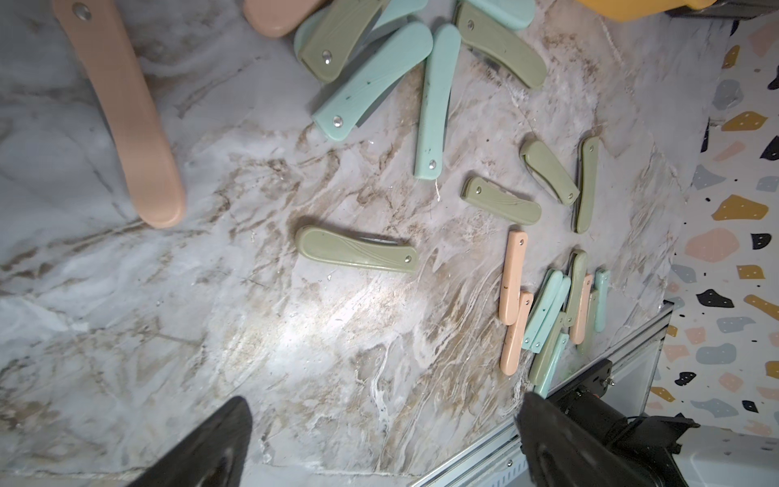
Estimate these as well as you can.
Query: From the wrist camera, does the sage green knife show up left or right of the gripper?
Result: left
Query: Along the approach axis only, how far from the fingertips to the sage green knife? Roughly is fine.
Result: ~12 centimeters
